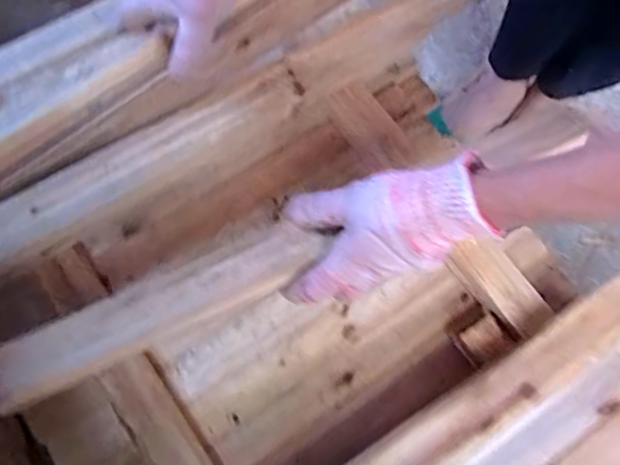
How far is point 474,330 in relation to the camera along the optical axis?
47.6 cm

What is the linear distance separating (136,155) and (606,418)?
18.21 inches

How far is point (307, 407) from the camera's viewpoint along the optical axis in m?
0.478

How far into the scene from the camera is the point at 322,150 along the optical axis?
1.794 ft

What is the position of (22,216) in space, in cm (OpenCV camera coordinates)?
(-23.7, -1.4, 42.7)

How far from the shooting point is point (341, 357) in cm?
49.4

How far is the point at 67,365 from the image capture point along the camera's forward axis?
1.166 feet

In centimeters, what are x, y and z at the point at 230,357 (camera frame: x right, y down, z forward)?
(-7.4, 11.8, 48.5)

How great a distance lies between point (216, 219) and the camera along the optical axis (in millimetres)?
526

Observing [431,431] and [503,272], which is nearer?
[431,431]

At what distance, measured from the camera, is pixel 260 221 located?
0.528 metres

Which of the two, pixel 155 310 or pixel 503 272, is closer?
pixel 155 310

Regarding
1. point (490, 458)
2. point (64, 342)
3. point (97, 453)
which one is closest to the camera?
point (64, 342)

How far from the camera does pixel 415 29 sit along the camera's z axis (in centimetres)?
52.3

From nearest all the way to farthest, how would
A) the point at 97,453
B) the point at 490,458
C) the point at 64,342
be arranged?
the point at 64,342, the point at 490,458, the point at 97,453

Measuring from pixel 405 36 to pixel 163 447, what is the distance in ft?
1.477

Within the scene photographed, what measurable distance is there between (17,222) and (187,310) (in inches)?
6.76

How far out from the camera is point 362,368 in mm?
493

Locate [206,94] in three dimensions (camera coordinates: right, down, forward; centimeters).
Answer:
(-9.6, -12.7, 47.5)

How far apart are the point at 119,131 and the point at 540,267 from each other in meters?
0.429

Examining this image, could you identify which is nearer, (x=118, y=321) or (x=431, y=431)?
(x=118, y=321)

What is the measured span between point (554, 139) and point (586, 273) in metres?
0.409

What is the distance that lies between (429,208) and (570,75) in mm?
366
